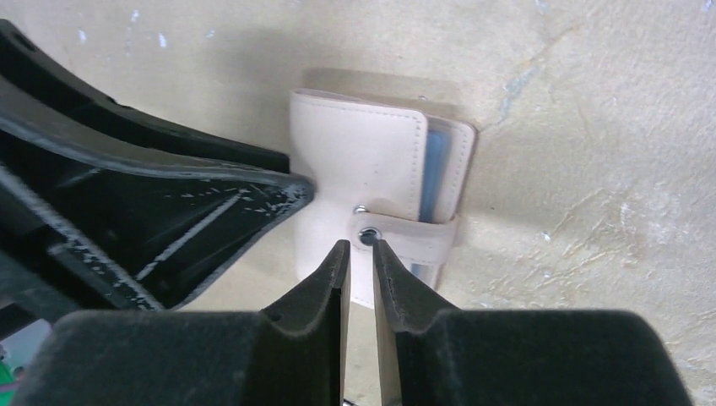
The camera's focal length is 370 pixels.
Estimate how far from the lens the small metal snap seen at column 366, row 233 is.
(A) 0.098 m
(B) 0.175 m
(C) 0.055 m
(B)
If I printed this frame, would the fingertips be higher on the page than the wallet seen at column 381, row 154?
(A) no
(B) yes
(A)
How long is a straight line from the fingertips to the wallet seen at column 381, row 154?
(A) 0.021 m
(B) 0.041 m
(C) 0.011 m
(B)
